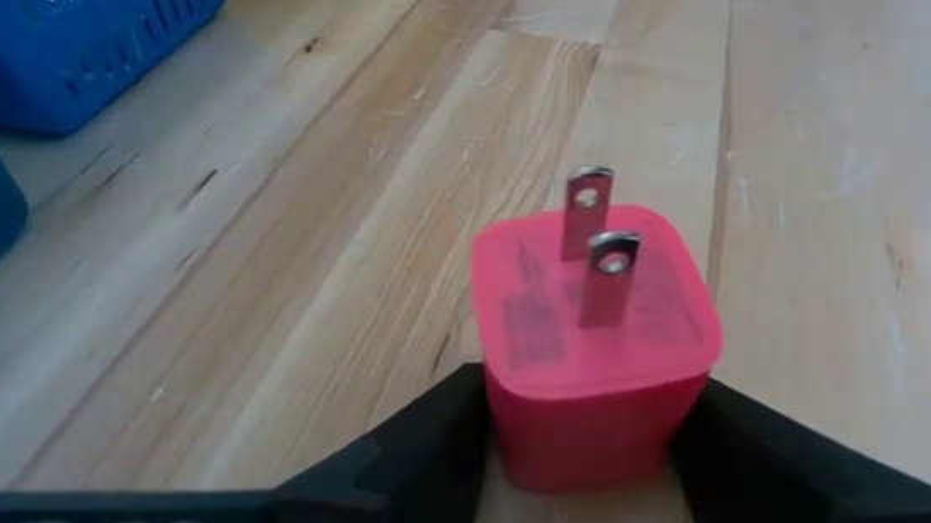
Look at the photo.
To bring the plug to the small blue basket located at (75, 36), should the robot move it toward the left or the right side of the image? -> Left
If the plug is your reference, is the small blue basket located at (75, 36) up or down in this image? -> Up
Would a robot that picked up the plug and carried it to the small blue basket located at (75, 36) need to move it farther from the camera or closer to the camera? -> Farther
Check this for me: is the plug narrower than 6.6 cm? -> Yes
